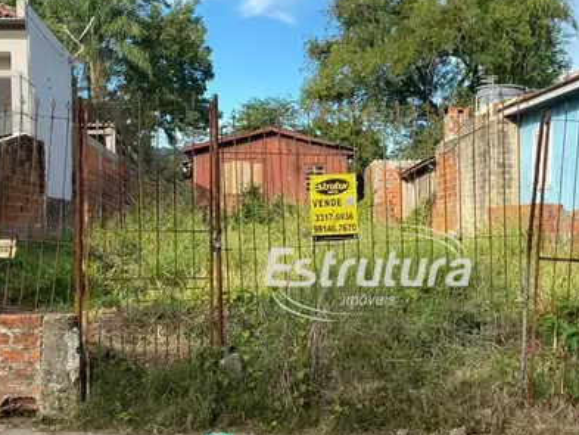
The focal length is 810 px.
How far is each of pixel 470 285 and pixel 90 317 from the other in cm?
331

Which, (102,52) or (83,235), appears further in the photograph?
(102,52)

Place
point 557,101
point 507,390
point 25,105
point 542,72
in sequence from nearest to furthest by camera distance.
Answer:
1. point 507,390
2. point 557,101
3. point 25,105
4. point 542,72

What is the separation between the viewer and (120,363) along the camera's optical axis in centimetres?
658

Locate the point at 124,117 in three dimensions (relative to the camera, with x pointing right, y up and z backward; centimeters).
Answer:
(-165, 100, -849)

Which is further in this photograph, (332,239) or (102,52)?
(102,52)

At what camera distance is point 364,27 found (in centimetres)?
3135

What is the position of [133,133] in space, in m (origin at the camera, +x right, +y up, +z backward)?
(-1.34, 0.72, -7.26)

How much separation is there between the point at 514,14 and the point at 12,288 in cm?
2209

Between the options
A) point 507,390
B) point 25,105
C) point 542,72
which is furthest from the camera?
point 542,72

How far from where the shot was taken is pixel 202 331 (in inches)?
264

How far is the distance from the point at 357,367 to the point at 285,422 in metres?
0.72

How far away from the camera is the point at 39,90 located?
1843 cm

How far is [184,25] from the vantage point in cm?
3468

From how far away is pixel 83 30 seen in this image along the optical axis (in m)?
27.9

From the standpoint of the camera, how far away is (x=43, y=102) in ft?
61.1

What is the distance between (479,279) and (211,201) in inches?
98.8

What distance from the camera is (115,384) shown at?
6465 millimetres

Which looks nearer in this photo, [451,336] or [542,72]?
[451,336]

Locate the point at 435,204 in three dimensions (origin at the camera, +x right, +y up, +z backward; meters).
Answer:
(1.72, 0.15, -9.45)

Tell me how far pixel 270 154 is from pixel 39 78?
13.2m

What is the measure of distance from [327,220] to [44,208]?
105 inches

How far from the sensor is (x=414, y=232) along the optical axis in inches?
295
